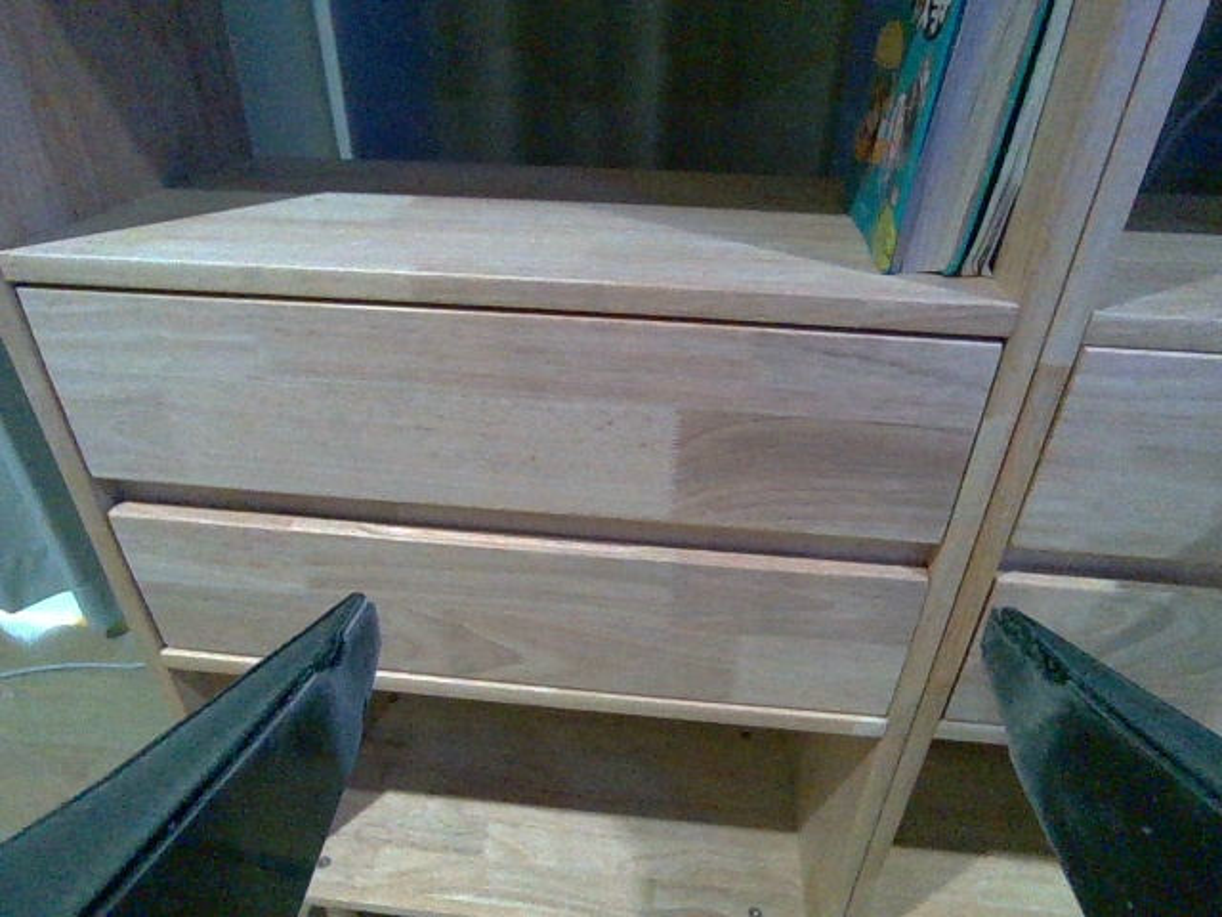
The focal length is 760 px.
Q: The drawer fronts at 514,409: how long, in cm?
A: 54.5 centimeters
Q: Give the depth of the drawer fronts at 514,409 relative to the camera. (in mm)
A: 438 millimeters
